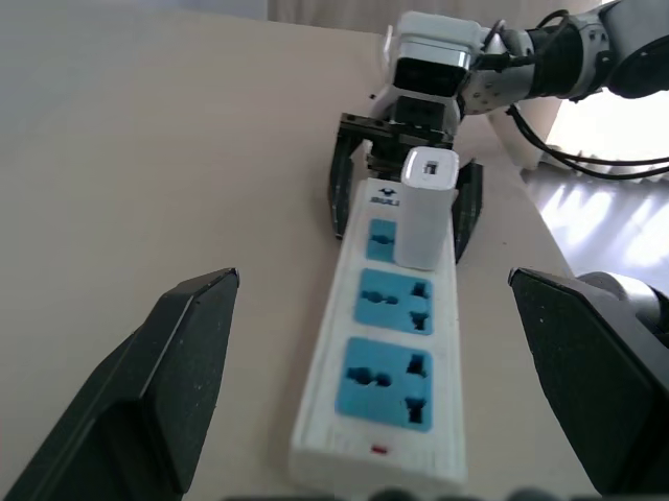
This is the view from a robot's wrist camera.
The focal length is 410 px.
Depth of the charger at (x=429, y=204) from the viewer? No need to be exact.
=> 17 cm from the camera.
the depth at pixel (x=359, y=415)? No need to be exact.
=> That's 14 cm.
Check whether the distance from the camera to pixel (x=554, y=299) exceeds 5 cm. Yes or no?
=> Yes.
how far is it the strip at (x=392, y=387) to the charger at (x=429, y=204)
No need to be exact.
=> Estimated: 8 cm.
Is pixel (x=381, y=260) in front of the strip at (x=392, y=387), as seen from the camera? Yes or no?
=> No.
